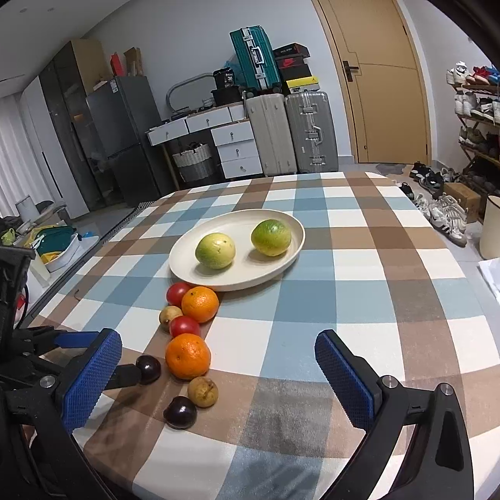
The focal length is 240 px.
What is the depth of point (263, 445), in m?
0.150
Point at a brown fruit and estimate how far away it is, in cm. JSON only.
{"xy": [202, 387], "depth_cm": 18.4}
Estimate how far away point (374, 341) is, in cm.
19.4
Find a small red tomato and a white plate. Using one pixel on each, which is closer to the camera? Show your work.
Small red tomato: at (180, 325), depth ~ 24.7 cm
White plate: at (250, 268), depth ~ 34.3 cm
Depths: 24.7 < 34.3
Closer to the camera: small red tomato
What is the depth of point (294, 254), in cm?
29.9
